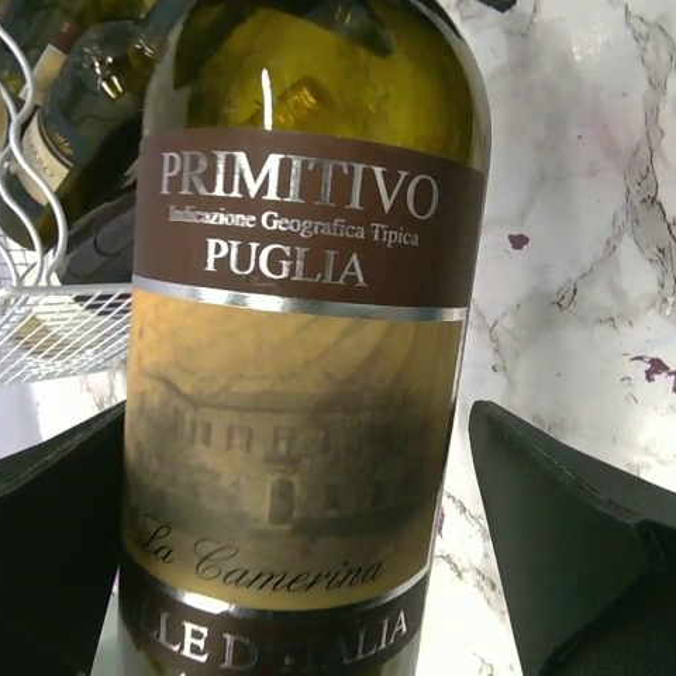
Question: In this picture, the wine bottle at (45, 28) is left of the gripper or right?
Answer: Left, as far as I can tell.

Question: How far is it, along the gripper's heading, from the fingertips to the wine bottle at (45, 28)?
Answer: About 323 mm, forward only.

